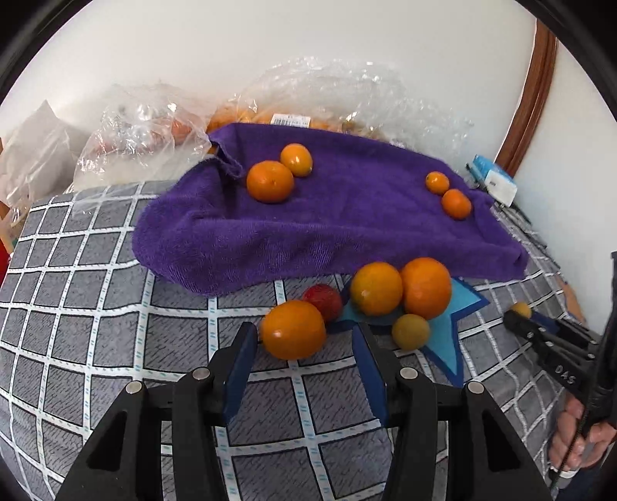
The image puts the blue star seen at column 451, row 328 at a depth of 153 mm.
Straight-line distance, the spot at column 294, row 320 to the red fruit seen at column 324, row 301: 25 mm.
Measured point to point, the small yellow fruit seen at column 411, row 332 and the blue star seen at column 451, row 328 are 57 mm apart.
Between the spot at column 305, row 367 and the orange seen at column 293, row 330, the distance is 27 mm.
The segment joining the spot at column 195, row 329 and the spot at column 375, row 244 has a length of 120 mm.
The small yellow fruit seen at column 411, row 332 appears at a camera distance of 126 mm.
